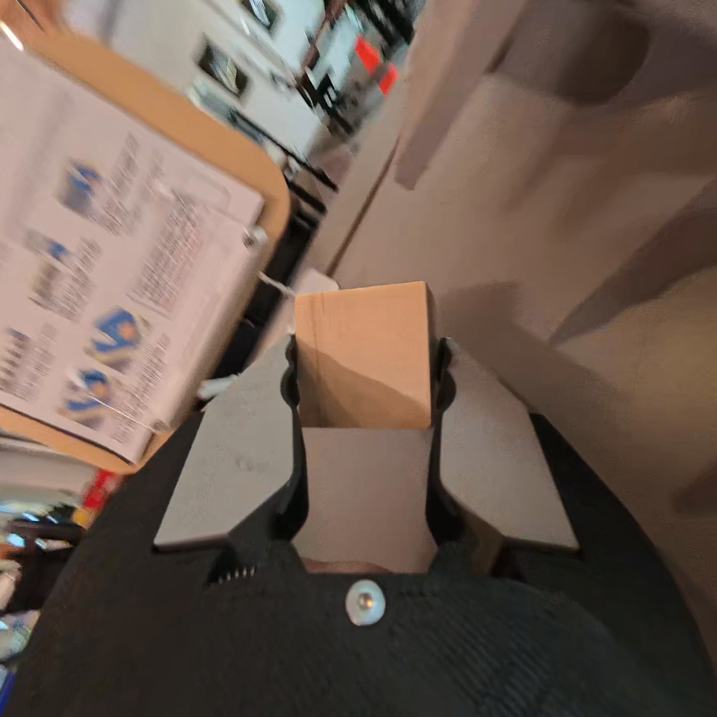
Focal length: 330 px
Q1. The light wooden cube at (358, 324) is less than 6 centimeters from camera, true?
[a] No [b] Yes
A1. a

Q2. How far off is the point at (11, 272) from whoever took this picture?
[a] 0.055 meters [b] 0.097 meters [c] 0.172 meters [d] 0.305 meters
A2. d

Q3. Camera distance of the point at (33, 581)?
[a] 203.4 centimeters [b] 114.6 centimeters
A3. a

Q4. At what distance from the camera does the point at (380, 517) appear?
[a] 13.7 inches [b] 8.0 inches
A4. b

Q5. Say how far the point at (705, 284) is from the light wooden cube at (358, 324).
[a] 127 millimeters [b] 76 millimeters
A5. a

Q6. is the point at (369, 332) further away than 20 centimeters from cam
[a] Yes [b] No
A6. b

